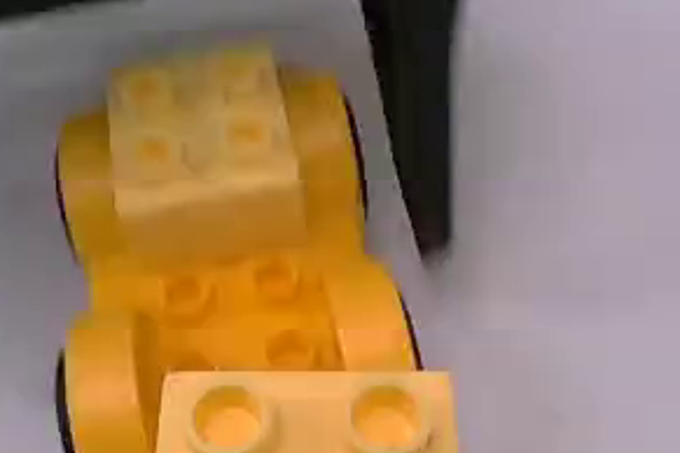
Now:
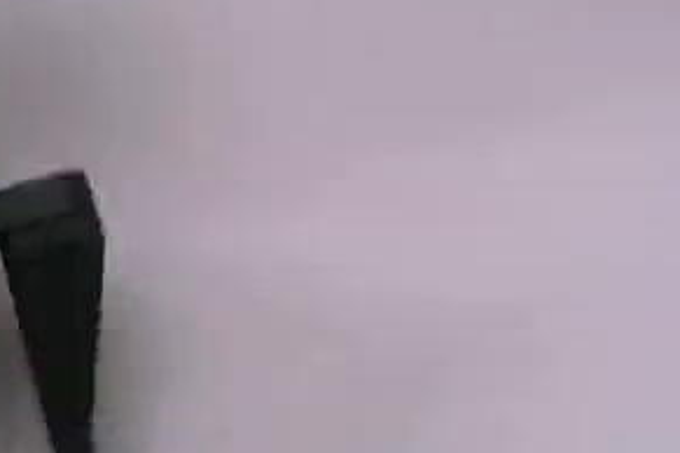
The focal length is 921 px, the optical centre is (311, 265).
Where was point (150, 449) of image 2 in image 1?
[557, 215]
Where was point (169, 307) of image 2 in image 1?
[587, 78]
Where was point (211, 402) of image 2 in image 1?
[632, 179]
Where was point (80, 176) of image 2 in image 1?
moved
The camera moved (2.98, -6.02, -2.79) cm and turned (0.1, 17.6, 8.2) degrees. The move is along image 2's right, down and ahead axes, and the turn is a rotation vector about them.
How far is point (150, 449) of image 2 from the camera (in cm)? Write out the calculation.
Match in image 1: (557, 215)
Lens distortion: small
With the camera's turn undone = (557, 215) rotated by (-0.1, -17.6, -8.2) degrees = (260, 205)
Parallax in y = 205 − 449 = -244 px
Pixels from centre = 205 − 265 = -60 px
Depth = (focal length × move down − pixels from centre × move ahead) / parallax = (921 × (-6.02) − (-60) × (-2.79)) / (-244) = (-5544.42 − 167.4) / (-244) = -5711.82 / (-244) = 23.4 cm
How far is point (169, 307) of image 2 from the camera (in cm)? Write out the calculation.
Match in image 1: (587, 78)
Lens distortion: small
With the camera's turn undone = (587, 78) rotated by (-0.1, -17.6, -8.2) degrees = (269, 71)
Parallax in y = 71 − 307 = -236 px
Pixels from centre = 71 − 265 = -194 px
Depth = (focal length × move down − pixels from centre × move ahead) / parallax = (921 × (-6.02) − (-194) × (-2.79)) / (-236) = (-5544.42 − 541.26) / (-236) = -6085.68 / (-236) = 25.8 cm
